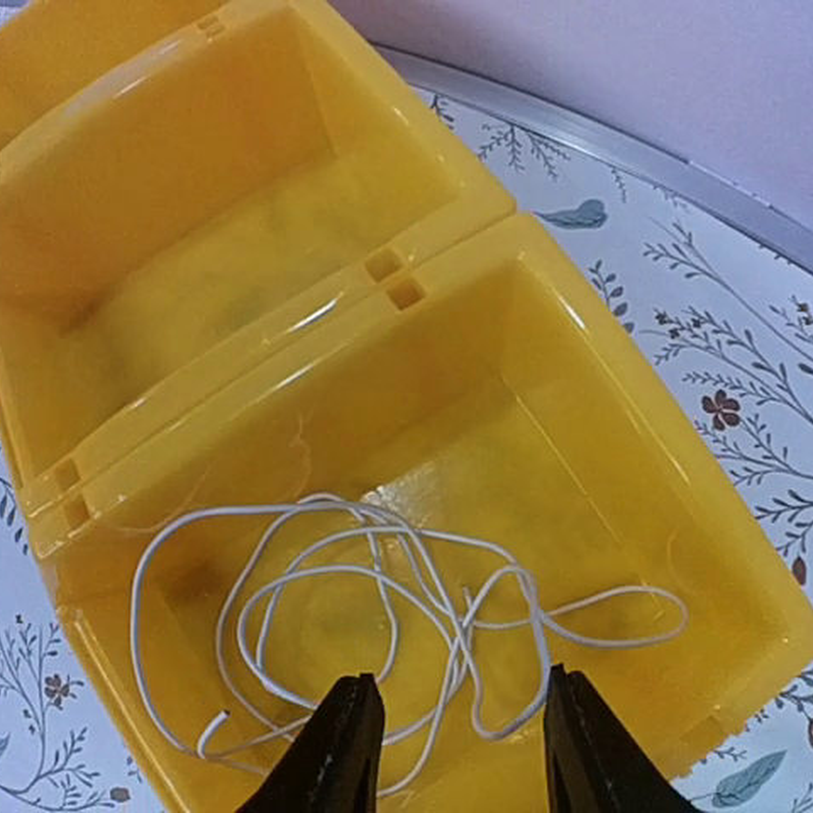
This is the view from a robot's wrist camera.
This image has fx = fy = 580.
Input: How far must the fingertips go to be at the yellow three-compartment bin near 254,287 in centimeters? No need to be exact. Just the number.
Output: 17
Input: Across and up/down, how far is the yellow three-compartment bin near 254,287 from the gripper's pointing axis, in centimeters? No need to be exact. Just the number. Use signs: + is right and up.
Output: [-7, 4]
